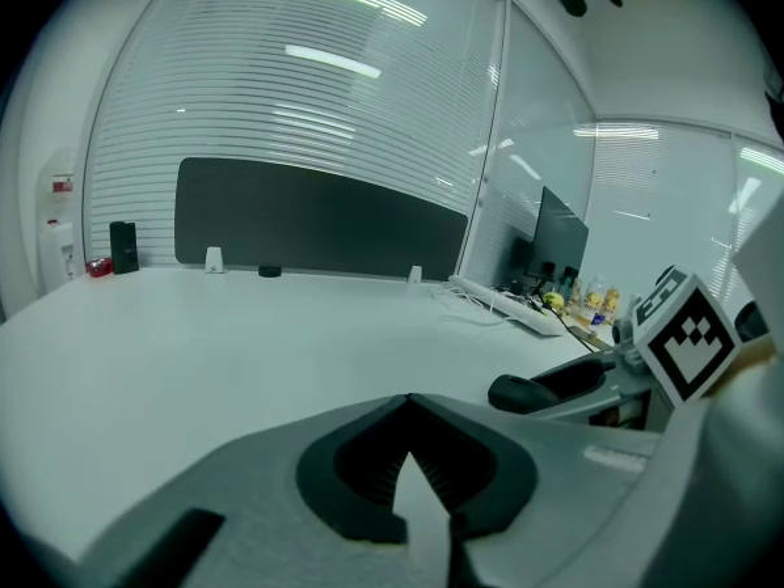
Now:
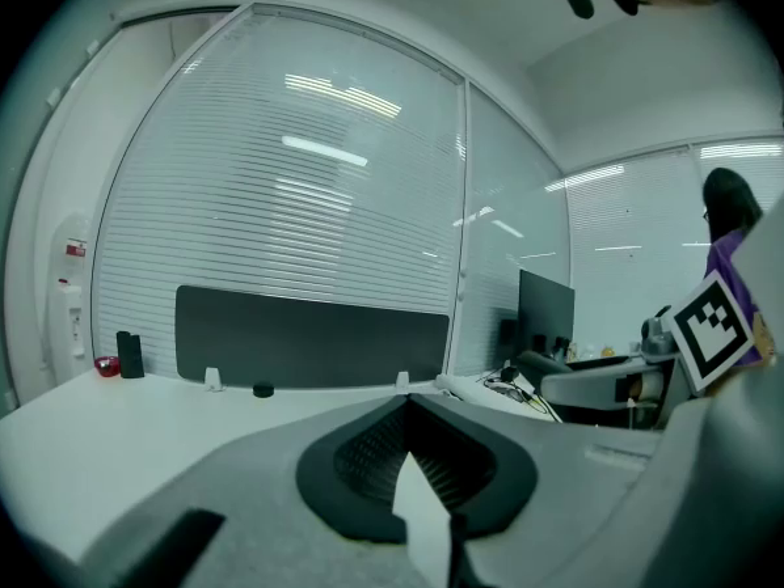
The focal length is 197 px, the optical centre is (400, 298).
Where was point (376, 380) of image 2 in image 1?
[389, 272]
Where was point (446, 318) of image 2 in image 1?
[464, 219]
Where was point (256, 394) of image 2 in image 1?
[262, 275]
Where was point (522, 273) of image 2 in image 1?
[543, 193]
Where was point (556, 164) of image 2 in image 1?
[591, 106]
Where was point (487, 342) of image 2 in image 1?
[498, 258]
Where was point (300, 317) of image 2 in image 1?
[315, 193]
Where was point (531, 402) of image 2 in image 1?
[541, 314]
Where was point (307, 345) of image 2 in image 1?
[320, 224]
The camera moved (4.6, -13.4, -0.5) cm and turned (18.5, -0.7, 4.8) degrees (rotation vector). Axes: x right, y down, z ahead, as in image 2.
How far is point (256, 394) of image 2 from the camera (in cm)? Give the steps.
Match in image 1: (262, 275)
Lens distortion: too large to triangulate
Depth ≈ 40.0 cm
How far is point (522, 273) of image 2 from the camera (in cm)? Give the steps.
Match in image 1: (543, 193)
Lens distortion: too large to triangulate
Depth ≈ 70.6 cm
